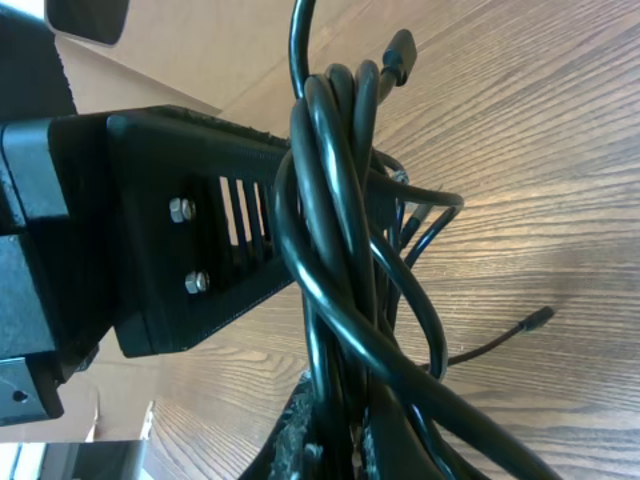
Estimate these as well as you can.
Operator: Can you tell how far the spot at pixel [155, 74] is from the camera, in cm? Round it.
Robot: Close to 98 cm.
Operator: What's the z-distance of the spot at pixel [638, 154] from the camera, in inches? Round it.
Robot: 11 in from the camera.
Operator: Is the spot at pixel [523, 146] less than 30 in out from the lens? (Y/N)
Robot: Y
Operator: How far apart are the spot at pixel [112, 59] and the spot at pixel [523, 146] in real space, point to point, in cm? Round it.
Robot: roughly 92 cm
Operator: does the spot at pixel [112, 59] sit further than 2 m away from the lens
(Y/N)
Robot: N
